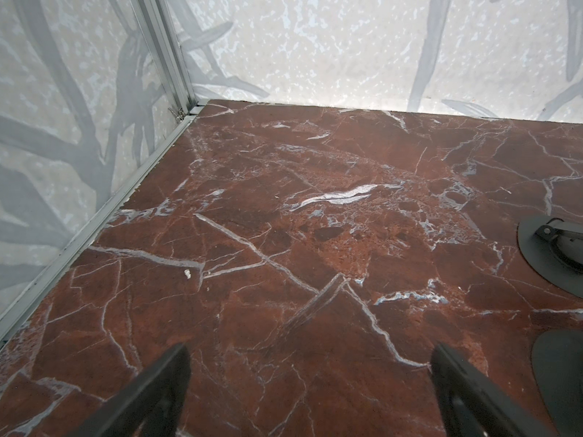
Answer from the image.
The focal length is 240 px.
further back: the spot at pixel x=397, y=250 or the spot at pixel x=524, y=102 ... the spot at pixel x=524, y=102
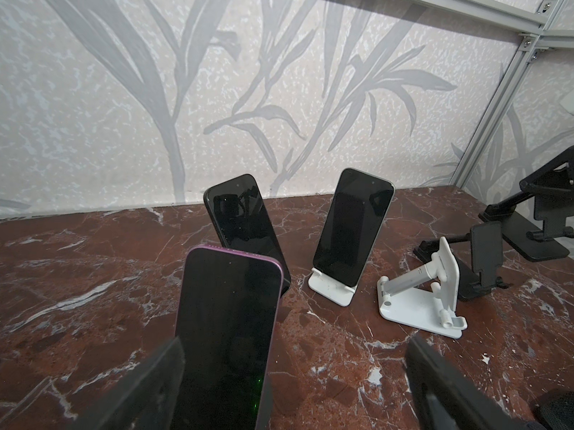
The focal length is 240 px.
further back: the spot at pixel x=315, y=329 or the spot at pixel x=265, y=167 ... the spot at pixel x=265, y=167
